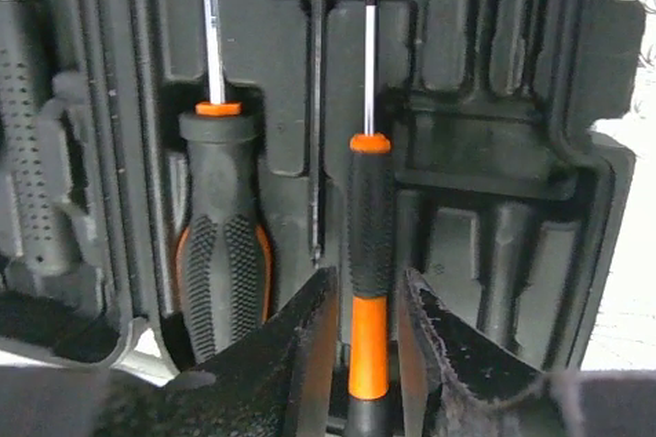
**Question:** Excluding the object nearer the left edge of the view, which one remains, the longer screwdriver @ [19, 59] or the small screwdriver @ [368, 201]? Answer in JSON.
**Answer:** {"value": "the small screwdriver"}

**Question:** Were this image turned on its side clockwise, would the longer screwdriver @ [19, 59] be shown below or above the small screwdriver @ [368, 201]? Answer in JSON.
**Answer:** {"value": "above"}

